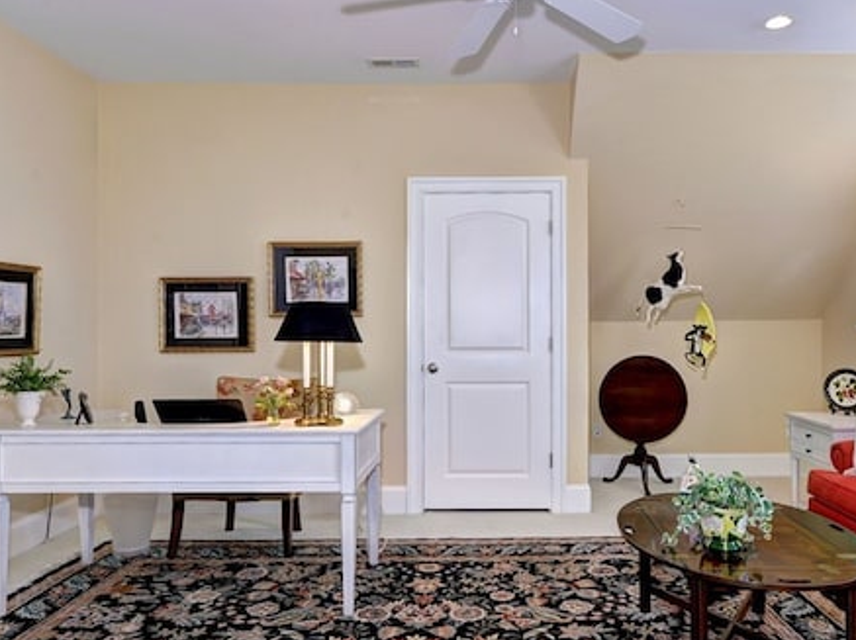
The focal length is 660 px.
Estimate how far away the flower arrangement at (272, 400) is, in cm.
295.4
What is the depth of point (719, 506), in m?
2.130
